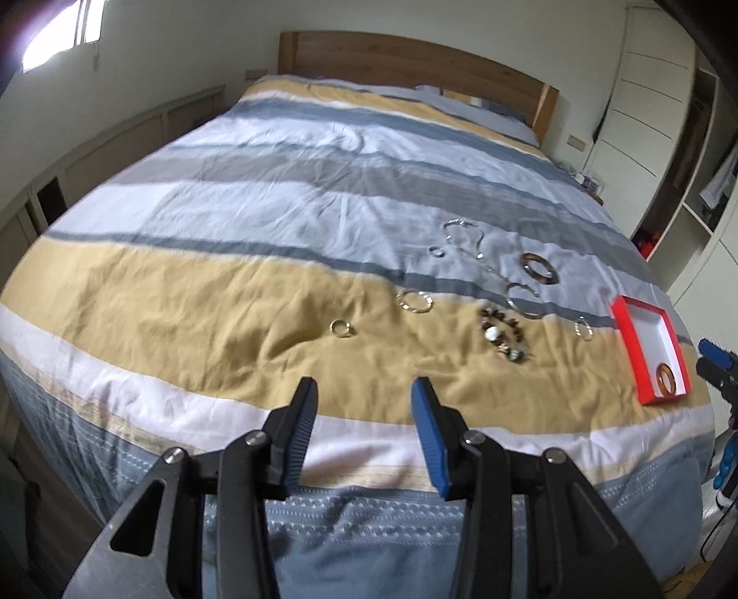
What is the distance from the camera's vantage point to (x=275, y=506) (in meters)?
0.17

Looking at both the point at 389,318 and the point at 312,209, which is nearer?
the point at 389,318

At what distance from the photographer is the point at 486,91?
1286mm

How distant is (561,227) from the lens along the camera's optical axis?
1.772 feet

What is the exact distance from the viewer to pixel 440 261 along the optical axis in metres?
0.37

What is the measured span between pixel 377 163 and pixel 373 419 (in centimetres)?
55.4

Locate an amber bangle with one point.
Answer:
(665, 384)

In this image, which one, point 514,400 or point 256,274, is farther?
point 256,274

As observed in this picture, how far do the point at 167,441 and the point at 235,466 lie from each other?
0.18m

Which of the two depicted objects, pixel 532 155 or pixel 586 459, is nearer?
pixel 586 459

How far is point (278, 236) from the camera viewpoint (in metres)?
0.35

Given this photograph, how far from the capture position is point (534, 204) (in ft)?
1.96

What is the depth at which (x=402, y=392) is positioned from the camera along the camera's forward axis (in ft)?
0.77

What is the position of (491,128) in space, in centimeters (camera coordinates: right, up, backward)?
(70.2, 101.1, -122.0)

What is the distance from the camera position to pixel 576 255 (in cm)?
46.8

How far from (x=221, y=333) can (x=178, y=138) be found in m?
1.74

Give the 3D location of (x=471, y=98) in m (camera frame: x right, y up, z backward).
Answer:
(0.654, 1.311, -1.302)

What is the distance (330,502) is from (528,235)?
550 millimetres
